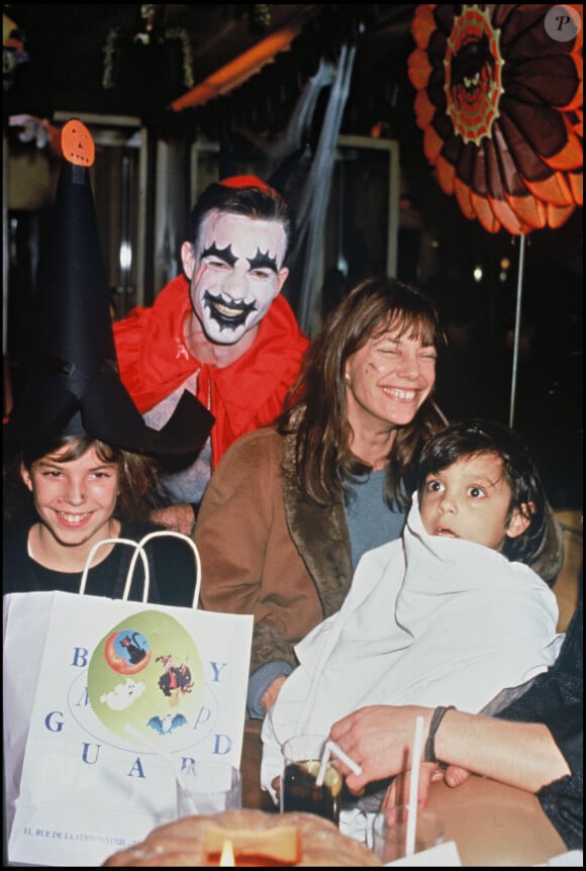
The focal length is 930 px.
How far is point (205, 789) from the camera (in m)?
1.276
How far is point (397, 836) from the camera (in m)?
1.217
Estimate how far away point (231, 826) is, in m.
1.059
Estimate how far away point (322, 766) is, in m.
1.315
